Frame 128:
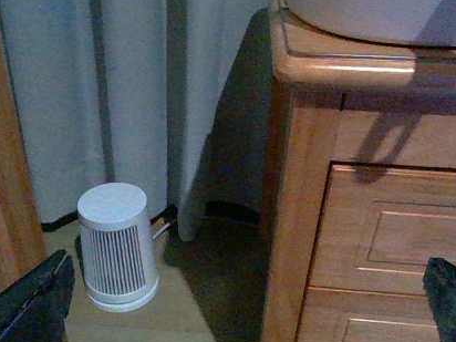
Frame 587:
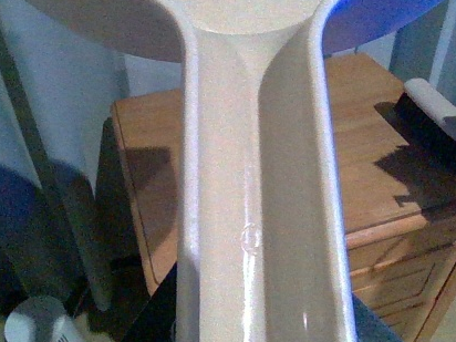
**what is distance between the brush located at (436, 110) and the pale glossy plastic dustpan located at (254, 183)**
555mm.

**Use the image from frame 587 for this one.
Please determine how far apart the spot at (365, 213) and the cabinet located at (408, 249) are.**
98mm.

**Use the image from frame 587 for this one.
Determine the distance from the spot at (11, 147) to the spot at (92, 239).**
232mm.

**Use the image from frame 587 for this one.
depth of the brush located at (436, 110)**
583mm.

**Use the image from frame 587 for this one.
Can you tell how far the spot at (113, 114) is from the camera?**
741mm.

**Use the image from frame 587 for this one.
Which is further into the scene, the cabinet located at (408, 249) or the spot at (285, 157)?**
The cabinet located at (408, 249).

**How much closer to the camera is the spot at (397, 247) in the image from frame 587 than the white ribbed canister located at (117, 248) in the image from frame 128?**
145mm.

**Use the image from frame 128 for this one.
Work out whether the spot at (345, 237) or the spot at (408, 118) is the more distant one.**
The spot at (345, 237).

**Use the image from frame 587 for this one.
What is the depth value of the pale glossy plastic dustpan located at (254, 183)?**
100mm.

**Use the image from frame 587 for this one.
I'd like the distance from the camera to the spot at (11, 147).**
743mm.

